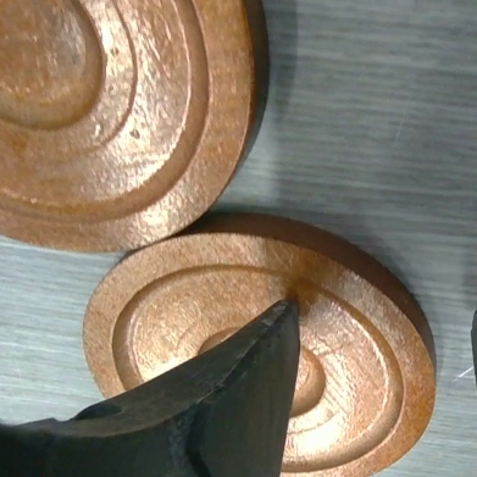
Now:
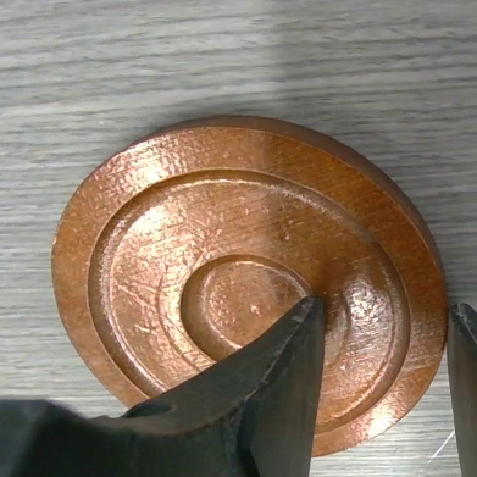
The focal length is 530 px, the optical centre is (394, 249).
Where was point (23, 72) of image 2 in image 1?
out of view
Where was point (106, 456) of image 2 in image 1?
on the gripper
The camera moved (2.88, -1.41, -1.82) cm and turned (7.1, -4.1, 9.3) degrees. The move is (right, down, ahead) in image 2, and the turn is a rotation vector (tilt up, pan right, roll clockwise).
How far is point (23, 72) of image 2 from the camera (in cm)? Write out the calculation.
In image 1: out of view, so can't triangulate
Estimated depth ≈ 12.7 cm
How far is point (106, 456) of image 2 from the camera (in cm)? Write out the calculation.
In image 1: it moves with the camera, so can't triangulate
Estimated depth ≈ 4.2 cm
